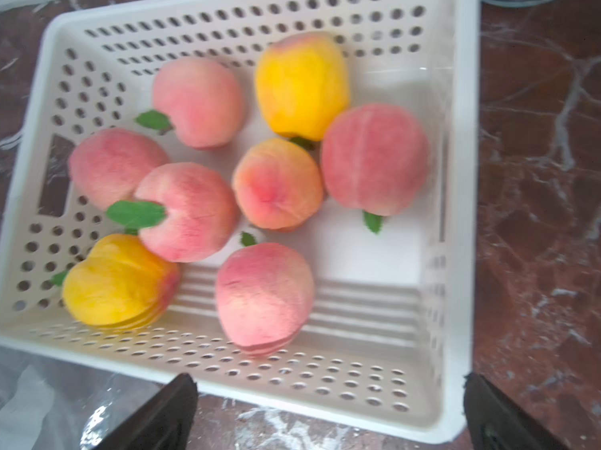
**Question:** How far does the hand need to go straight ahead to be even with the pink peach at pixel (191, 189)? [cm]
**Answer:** approximately 13.1 centimetres

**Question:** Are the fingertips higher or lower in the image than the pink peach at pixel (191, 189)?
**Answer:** lower

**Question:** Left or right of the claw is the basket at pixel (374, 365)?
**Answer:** right

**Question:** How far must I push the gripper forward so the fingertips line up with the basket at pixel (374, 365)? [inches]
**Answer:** approximately 3.1 inches

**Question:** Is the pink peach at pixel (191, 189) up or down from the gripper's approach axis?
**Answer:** up

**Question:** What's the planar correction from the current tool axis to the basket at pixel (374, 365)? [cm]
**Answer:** right: 3.5 centimetres, down: 8.9 centimetres

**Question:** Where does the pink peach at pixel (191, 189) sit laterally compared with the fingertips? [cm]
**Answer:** left: 10.4 centimetres

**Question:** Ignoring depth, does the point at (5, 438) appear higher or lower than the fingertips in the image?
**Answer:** lower

